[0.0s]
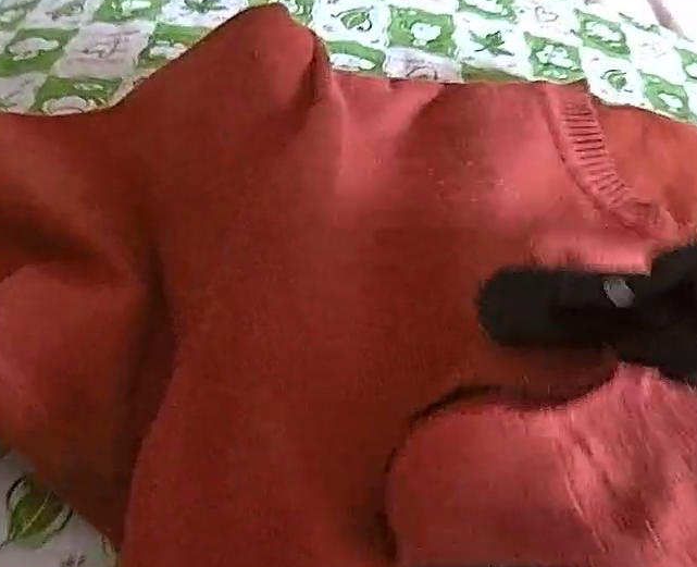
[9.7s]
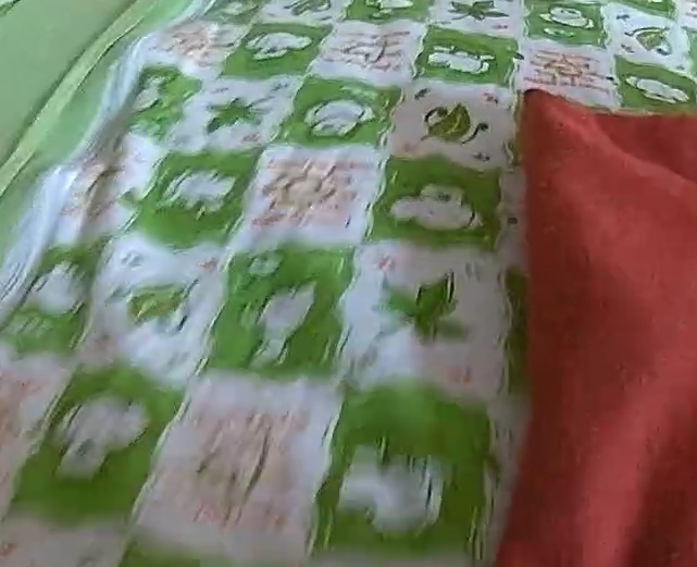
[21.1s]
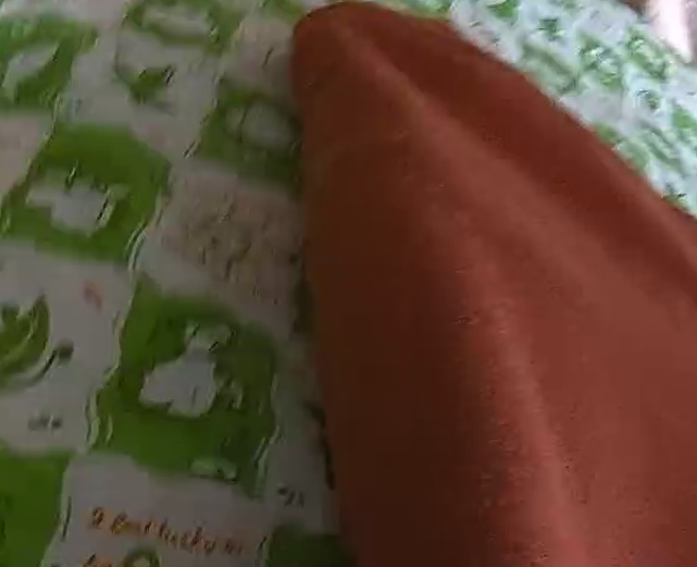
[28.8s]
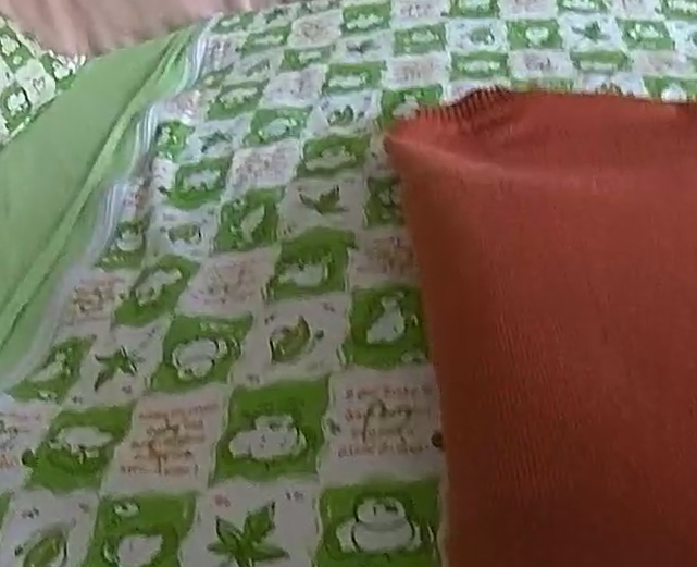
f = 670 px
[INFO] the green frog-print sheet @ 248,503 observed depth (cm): 20.9
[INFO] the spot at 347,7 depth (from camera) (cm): 52.7
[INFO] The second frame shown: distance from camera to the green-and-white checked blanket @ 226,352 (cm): 17.7
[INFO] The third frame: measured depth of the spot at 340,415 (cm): 13.8
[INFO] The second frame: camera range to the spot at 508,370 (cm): 16.7
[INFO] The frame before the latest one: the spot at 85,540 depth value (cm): 11.1
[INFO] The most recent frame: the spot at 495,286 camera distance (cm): 20.6
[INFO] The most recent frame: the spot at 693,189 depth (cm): 24.8
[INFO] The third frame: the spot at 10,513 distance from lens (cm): 10.8
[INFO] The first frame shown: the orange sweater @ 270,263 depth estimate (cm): 18.6
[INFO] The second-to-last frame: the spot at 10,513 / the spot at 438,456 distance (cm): 8.2
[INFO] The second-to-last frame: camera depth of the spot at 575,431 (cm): 14.8
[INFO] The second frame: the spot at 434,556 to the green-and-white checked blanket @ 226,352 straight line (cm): 7.8
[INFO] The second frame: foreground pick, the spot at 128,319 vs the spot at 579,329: spot at 579,329
